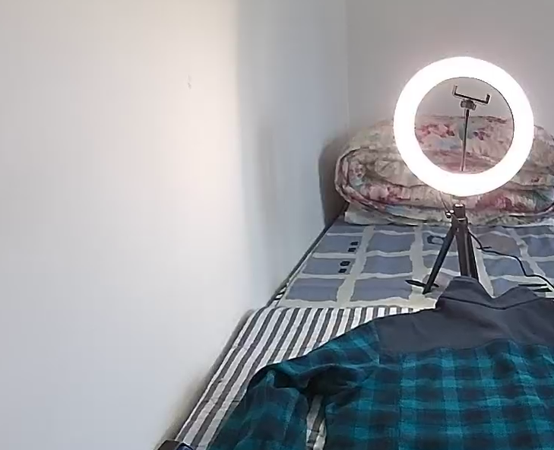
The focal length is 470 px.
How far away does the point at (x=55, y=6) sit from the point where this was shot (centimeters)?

40.2 centimeters.

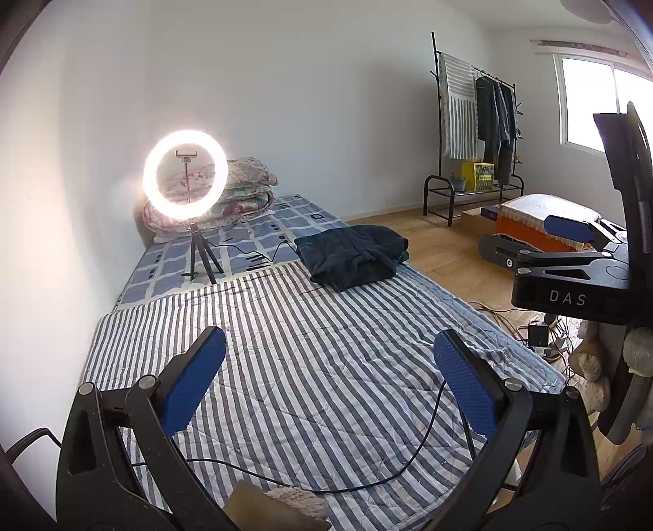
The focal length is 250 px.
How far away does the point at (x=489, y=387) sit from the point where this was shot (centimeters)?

6.7 centimeters.

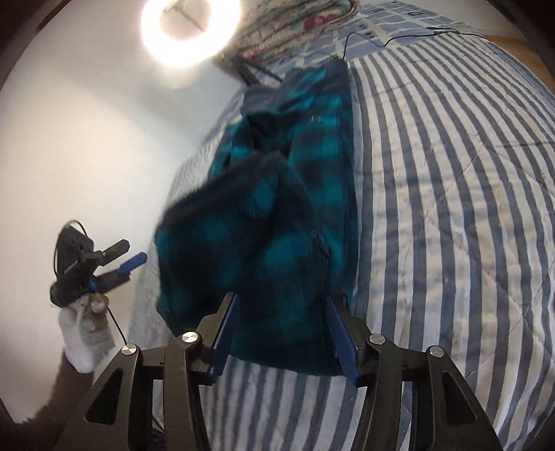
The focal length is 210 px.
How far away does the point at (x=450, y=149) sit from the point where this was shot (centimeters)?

13.6 centimeters.

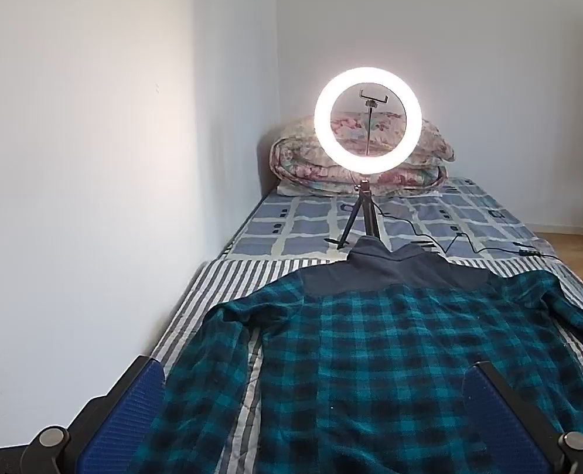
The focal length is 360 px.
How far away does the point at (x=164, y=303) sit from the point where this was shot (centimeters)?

67.7 centimeters.

